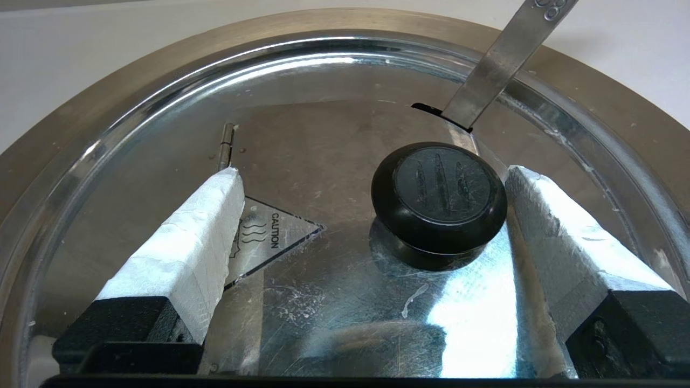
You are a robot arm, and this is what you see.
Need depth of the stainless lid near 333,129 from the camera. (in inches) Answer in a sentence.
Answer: In this image, the depth of the stainless lid near 333,129 is roughly 6.1 in.
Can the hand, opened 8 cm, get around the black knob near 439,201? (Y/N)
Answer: Y
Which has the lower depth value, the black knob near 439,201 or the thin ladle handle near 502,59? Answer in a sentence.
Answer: Of the two, the black knob near 439,201 and the thin ladle handle near 502,59, the one nearest the camera is the black knob.
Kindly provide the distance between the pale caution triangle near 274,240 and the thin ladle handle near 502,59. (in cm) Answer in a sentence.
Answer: The estimated distance from the thin ladle handle near 502,59 to the pale caution triangle near 274,240 is 11.4 cm.
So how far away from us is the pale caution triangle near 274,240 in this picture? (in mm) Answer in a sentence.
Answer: The pale caution triangle near 274,240 has a depth from the camera of 125 mm.
